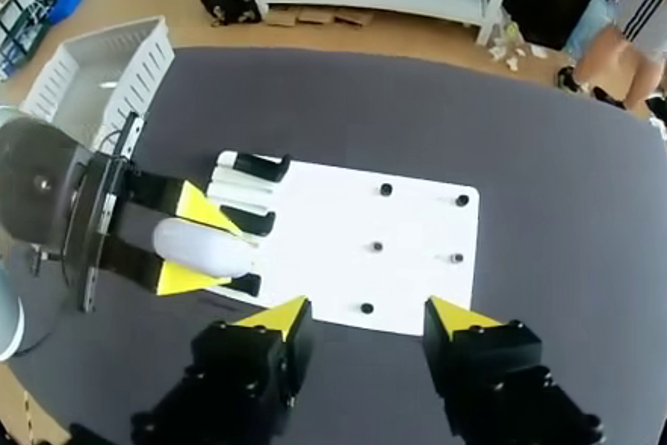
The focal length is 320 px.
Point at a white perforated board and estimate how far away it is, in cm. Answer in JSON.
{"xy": [316, 256], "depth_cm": 30.7}
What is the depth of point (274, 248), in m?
0.308
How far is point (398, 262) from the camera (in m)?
0.307
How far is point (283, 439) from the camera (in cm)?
24.1
